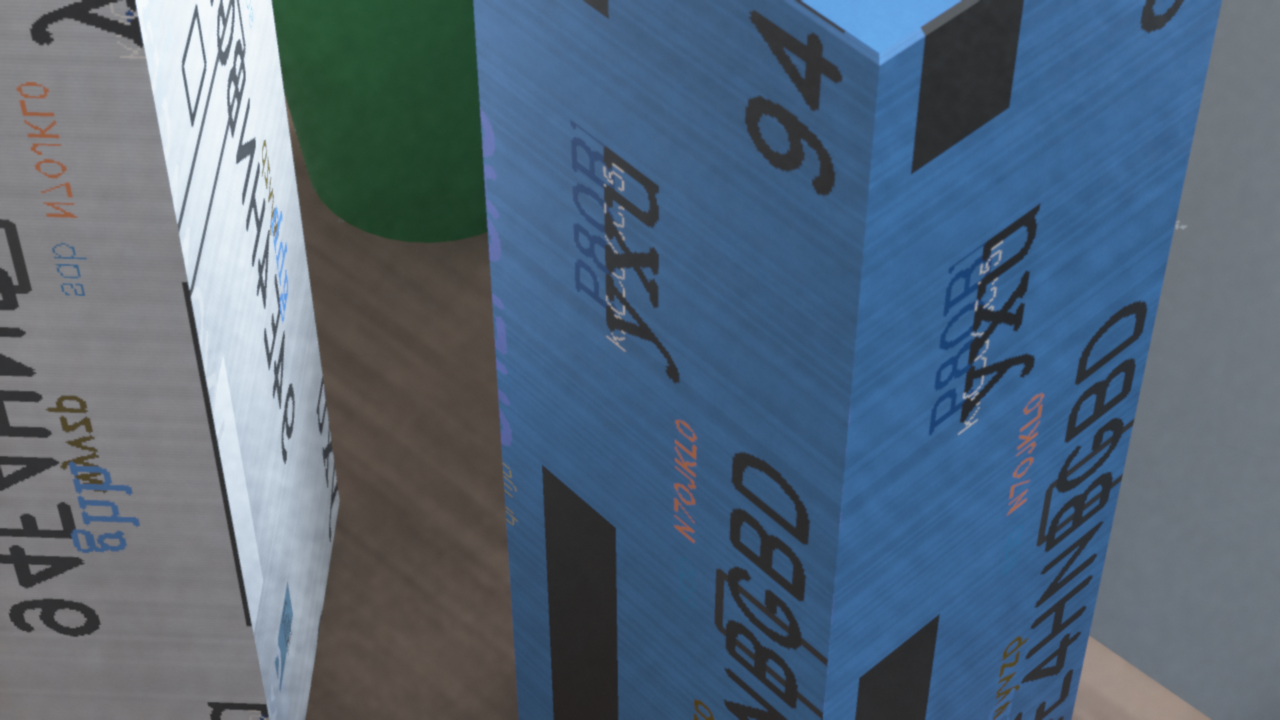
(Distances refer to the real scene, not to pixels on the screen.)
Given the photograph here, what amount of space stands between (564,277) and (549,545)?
6.7 centimetres

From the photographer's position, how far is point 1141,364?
39.0 centimetres

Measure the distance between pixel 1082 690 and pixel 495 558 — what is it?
0.376 ft

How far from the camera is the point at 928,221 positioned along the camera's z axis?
31.7 centimetres

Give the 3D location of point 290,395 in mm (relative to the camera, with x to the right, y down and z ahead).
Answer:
(-61, 6, 457)

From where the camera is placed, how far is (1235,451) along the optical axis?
1.744 feet

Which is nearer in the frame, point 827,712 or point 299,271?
point 827,712

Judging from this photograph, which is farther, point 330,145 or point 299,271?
point 330,145

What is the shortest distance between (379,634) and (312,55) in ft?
0.388

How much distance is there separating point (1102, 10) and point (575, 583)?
0.147 m

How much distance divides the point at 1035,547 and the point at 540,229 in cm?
9.4

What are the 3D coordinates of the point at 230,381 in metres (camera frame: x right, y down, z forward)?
(-0.062, 0.003, 0.401)

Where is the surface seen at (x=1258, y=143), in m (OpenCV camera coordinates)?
(0.139, -0.049, 0.592)

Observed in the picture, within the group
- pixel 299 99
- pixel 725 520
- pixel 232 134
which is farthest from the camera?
pixel 299 99

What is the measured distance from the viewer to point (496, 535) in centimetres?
51.5

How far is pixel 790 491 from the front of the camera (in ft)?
1.159

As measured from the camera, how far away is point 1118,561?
51.3 centimetres

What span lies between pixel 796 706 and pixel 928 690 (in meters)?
0.028

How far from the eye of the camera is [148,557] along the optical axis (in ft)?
1.360

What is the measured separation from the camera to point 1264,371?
0.546 metres

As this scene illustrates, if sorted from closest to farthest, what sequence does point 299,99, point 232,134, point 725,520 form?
point 725,520
point 232,134
point 299,99

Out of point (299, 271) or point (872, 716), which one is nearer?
point (872, 716)

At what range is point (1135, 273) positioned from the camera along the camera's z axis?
37.0 cm
